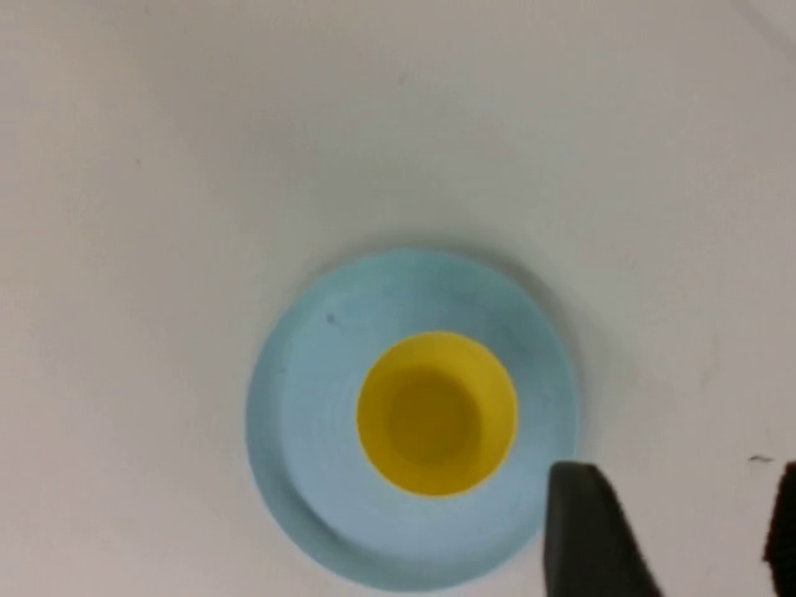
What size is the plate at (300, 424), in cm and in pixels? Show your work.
Physical span ~ 19.3 cm
Edges: (336, 572), (484, 265)
Span in the image = sqrt((484 - 336)**2 + (572 - 265)**2) = 341 px
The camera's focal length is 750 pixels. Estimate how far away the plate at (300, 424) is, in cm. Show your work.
Depth = focal length * physical span / span in the image = 750 * 19.3 / 341 = 42.4 cm
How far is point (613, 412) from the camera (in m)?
0.430
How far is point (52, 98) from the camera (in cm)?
46.0
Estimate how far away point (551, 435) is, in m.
0.425
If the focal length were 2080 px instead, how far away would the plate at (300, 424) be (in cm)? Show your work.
Depth = focal length * physical span / span in the image = 2080 * 19.3 / 341 = 117.7 cm
